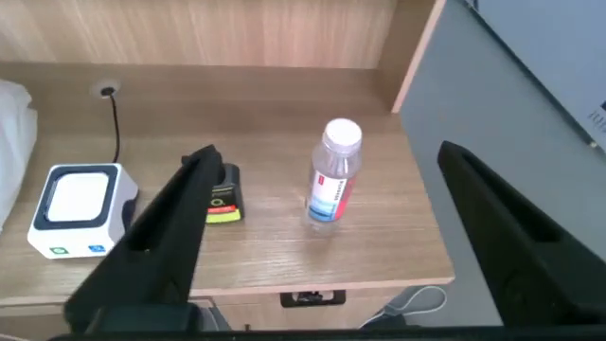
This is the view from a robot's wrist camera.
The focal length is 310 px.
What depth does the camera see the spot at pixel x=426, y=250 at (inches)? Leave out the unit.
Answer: 18.7
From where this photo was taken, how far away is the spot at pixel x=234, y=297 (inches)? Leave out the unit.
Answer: 18.7
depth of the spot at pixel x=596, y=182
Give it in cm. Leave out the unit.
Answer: 162.3
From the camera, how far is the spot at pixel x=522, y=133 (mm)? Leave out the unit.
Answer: 1781
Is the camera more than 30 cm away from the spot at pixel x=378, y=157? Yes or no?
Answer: Yes
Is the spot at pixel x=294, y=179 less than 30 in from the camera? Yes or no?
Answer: Yes
